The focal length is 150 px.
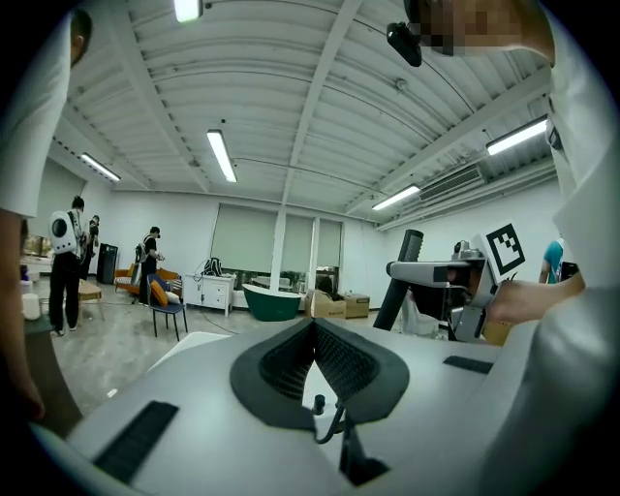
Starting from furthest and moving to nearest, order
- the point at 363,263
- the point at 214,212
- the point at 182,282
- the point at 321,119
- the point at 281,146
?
the point at 363,263 → the point at 214,212 → the point at 182,282 → the point at 281,146 → the point at 321,119

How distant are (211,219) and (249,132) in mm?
2360

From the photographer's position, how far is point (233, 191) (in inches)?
120.67

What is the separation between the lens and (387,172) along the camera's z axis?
2.218 meters

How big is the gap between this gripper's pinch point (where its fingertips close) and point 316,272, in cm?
368.7

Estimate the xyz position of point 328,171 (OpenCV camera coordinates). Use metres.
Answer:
(0.313, -1.354, 2.434)

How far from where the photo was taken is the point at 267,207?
138.68 inches

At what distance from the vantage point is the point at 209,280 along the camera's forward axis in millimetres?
2481

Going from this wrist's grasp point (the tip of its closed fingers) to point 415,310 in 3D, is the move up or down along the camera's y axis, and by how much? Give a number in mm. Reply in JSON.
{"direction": "down", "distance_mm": 995}

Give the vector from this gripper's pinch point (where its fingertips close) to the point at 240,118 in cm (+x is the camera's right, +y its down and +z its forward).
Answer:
(-87.6, -164.1, 123.5)

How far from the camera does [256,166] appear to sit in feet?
7.664

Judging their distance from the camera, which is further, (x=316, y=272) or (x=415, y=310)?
(x=316, y=272)

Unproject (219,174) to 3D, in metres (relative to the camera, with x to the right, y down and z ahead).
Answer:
(-1.902, -1.506, 2.553)

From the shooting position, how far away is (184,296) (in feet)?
7.536

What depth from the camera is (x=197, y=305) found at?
2.625m

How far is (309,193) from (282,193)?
663mm

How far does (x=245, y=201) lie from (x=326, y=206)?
2.062 m

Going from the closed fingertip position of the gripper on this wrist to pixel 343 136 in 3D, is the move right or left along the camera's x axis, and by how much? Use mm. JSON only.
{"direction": "right", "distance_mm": 410}

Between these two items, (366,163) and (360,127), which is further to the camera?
(366,163)

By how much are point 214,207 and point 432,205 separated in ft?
16.043

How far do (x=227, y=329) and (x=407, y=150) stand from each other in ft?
12.698

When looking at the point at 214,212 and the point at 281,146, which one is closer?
the point at 281,146

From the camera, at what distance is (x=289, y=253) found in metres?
3.628

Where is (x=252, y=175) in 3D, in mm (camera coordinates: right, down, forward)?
(-1186, -1444, 2652)

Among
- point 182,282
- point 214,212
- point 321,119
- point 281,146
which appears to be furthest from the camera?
point 214,212

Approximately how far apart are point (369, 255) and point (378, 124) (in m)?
3.335

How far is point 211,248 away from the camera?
308.4cm
